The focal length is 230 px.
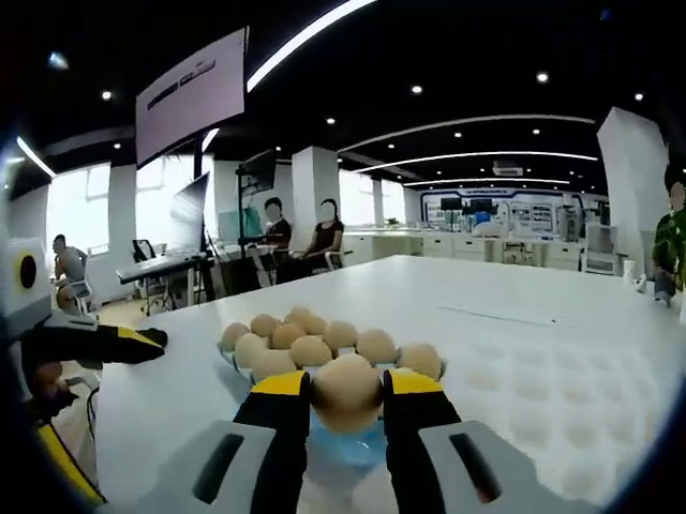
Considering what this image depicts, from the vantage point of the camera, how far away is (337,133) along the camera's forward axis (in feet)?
12.85

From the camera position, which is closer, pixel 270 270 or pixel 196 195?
pixel 196 195

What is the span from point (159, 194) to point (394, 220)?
5747 millimetres

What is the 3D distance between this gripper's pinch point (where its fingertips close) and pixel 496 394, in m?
0.12

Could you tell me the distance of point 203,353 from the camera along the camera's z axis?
0.27 m

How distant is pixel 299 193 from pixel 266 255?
105.07 inches

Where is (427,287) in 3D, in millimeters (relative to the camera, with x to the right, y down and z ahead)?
(213, 58, 572)

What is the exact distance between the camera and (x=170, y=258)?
0.53 m

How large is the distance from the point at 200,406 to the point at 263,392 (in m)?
0.18

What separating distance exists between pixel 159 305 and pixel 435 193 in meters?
6.98

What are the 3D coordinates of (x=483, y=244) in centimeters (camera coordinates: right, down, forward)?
(155.7, -23.9, 222.6)

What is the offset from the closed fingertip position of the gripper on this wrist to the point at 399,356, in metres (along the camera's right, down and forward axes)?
(0.041, 0.035, 0.081)

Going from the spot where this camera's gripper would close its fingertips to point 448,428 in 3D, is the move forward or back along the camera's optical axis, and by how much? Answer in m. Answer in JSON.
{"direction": "back", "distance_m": 0.076}

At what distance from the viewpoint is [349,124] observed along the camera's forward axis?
11.785 feet

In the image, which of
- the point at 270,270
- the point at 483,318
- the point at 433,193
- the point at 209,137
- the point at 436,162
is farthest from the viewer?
the point at 433,193

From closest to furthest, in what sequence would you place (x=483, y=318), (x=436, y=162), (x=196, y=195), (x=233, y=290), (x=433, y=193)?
(x=483, y=318), (x=196, y=195), (x=233, y=290), (x=436, y=162), (x=433, y=193)

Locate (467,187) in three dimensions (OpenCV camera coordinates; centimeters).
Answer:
(367.6, -236.7, 587.7)

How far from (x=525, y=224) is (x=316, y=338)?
3458 mm

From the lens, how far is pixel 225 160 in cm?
404.5

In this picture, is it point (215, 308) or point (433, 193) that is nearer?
point (215, 308)

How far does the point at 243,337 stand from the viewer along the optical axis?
22.0 cm

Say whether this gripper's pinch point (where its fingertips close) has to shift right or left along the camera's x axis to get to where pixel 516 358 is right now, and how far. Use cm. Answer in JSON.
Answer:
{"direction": "right", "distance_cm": 16.8}

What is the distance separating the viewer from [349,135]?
405.6 cm

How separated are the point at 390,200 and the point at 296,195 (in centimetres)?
275.6

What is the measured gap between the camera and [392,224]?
6045mm

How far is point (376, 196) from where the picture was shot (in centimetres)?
600.6

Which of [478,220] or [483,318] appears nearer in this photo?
[483,318]
